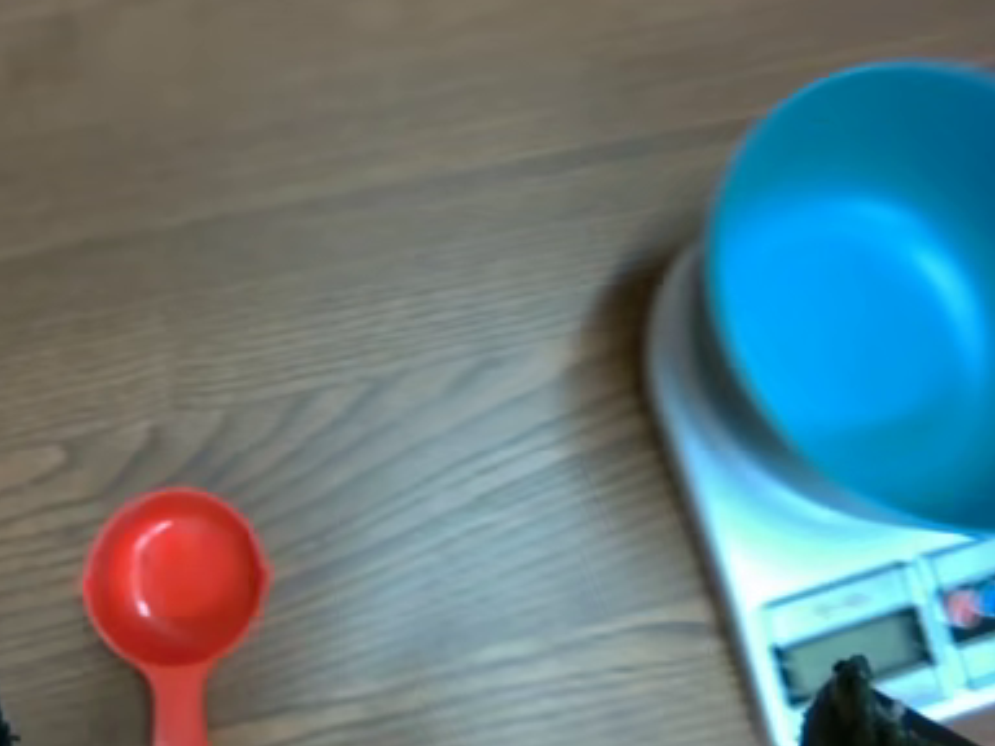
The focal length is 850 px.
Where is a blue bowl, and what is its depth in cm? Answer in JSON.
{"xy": [952, 288], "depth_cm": 33.9}
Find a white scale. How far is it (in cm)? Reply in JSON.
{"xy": [975, 615], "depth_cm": 33.2}
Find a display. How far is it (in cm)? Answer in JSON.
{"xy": [884, 638], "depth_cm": 32.6}
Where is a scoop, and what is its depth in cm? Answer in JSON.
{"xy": [174, 584], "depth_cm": 30.9}
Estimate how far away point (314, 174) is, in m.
0.375
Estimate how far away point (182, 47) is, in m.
0.385
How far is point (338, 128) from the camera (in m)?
0.381
